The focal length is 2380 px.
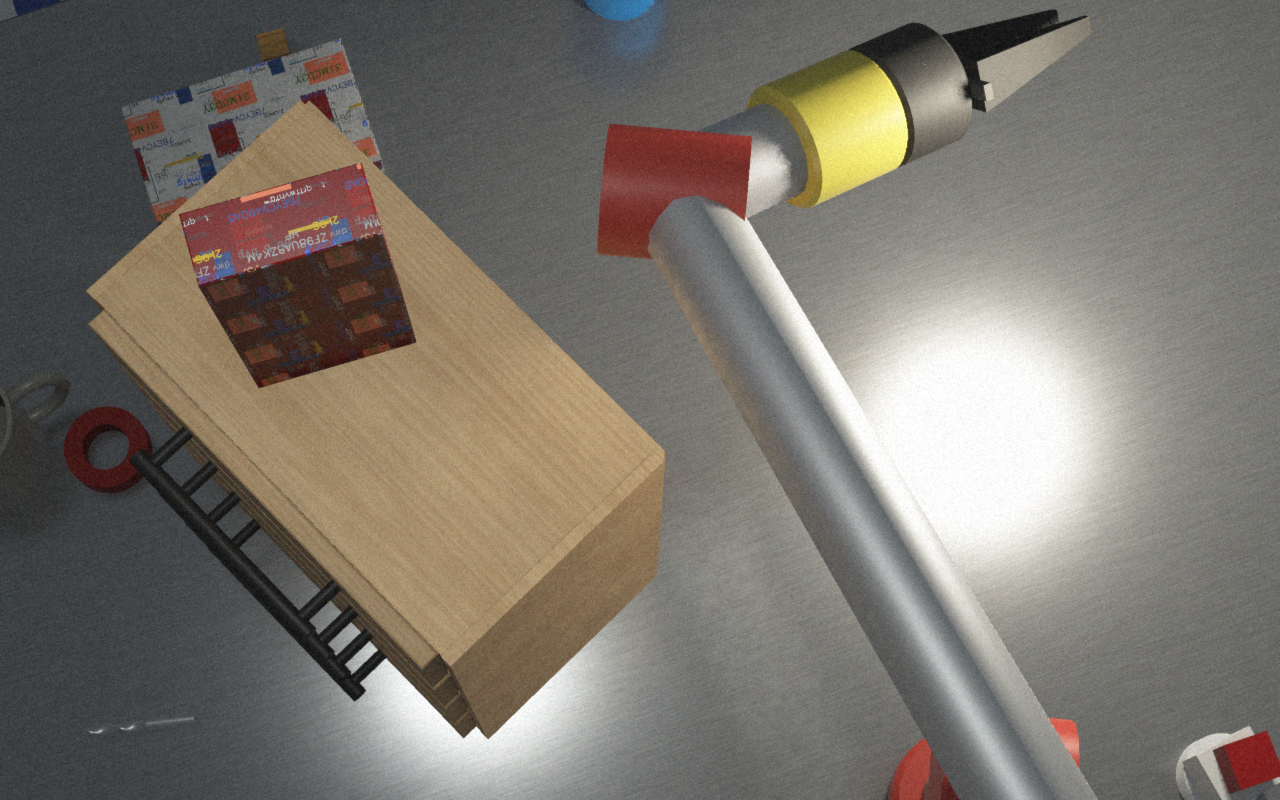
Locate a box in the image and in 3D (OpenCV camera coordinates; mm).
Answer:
(300,275), at (-163, -60, 1147)

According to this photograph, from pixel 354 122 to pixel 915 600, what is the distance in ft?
2.31

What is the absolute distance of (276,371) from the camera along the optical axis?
1.28 meters

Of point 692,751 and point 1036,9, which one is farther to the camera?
point 1036,9

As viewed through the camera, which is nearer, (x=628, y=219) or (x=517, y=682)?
(x=628, y=219)

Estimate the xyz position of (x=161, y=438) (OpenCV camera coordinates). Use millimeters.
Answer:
(-333, 27, 1658)

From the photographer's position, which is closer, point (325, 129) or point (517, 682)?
point (325, 129)

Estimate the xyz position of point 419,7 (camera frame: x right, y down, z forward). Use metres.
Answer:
(-0.161, -0.286, 1.739)

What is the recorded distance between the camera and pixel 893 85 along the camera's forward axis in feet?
4.34

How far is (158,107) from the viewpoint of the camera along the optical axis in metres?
1.68

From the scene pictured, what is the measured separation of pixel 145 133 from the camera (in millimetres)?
1671

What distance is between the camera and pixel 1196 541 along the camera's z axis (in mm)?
1643

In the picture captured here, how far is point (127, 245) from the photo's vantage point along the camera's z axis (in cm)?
169.3

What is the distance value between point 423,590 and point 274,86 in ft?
1.76

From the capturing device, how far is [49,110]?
67.63 inches

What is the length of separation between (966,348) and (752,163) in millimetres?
430

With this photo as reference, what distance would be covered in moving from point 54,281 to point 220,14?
0.23m

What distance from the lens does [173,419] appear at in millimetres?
1397
